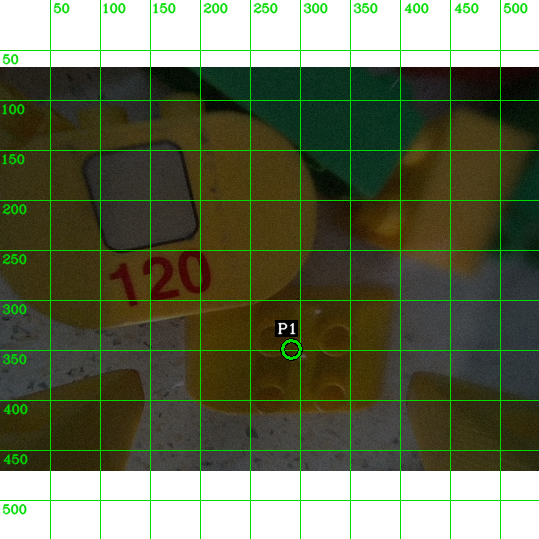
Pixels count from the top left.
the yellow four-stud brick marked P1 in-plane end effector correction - 4 mm right, 15 mm up
